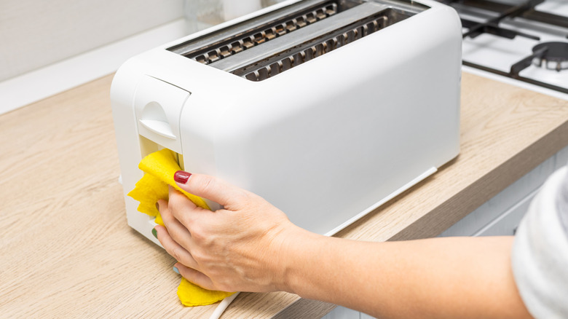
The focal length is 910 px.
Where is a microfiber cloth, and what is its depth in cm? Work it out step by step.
Pixel: (147, 205)
Edge pixels: (148, 156), (202, 304)
Span in the image = sqrt((202 - 148)^2 + (304 - 156)^2) = 158 px
Real span ≈ 14.6 cm
Depth = focal length * real span / span in the image = 910 * 14.6 / 158 = 84.1 cm
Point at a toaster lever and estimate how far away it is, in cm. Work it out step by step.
Pixel: (159, 127)
Edge pixels: (140, 119), (175, 135)
Span in the image = sqrt((175 - 140)^2 + (135 - 119)^2) = 38 px
Real span ≈ 3.4 cm
Depth = focal length * real span / span in the image = 910 * 3.4 / 38 = 81.4 cm
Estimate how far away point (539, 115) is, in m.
1.086
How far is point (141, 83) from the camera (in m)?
0.833
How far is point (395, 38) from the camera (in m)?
0.893
